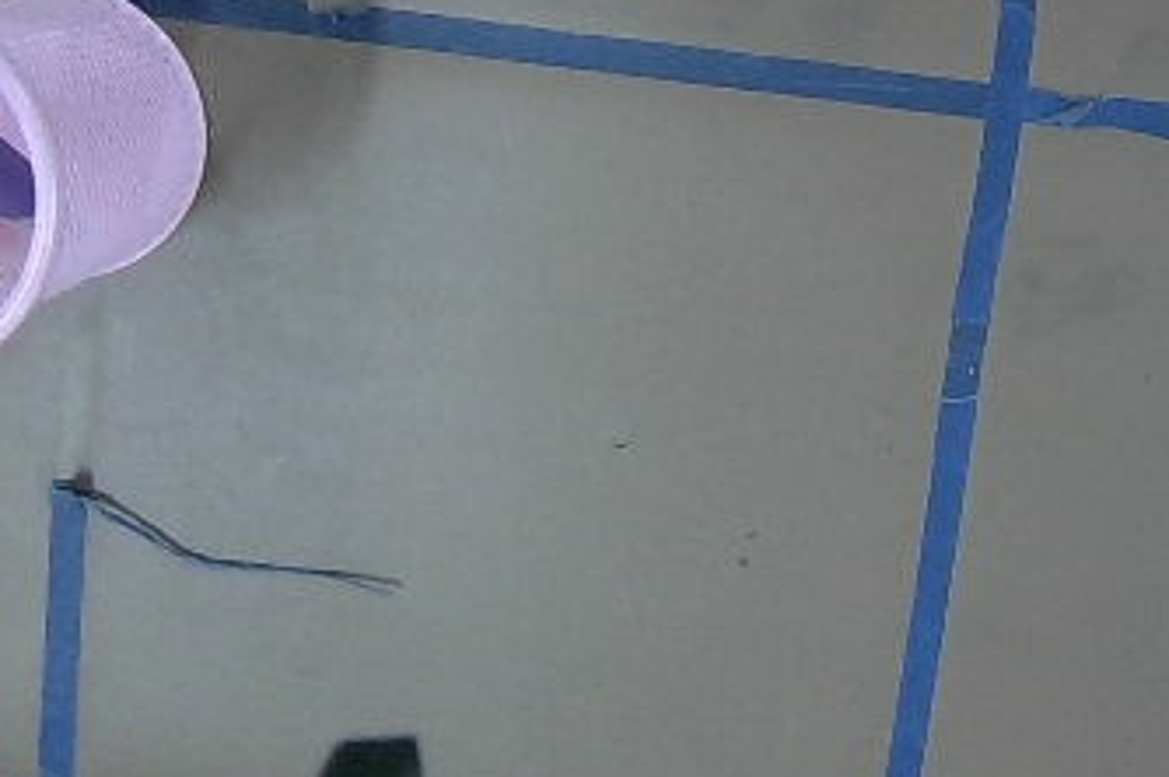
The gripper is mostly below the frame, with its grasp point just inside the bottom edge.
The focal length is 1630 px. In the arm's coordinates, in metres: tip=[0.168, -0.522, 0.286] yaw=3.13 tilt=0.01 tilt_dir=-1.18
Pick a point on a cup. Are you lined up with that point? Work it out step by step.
Cup: pixel (110, 152)
Where the gripper would land: (839, 282)
Error right in the image ≈ -0.176 m
Error up in the image ≈ 0.045 m
Image right, in the arm's axes = (cos(yaw), sin(yaw)) = (cos(3.13), sin(3.13)) = (-1.000, 0.012)
Image up, in the arm's axes = (-sin(yaw), cos(yaw)) = (-0.012, -1.000)
Move = error right × image right + error up × image up = -0.176 × (-1.000, 0.012) + 0.045 × (-0.012, -1.000) = (0.175, -0.047) m
Target = tip + move = (0.168, -0.522) + (0.175, -0.047) = (0.343, -0.569) m
Length of the move = √(0.175² + (-0.047)²) = 0.181 m
Lined up (within 0.02 m)? 0.181 ≥ 0.02, so no
